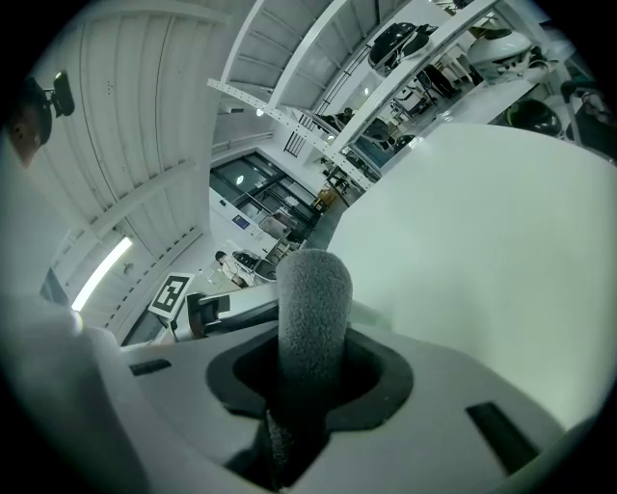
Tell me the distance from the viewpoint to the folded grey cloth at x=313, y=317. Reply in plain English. 67 mm or so.
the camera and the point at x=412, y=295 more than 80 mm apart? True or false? true
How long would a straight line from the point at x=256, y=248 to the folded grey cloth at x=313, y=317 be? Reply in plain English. That's roughly 3936 mm.
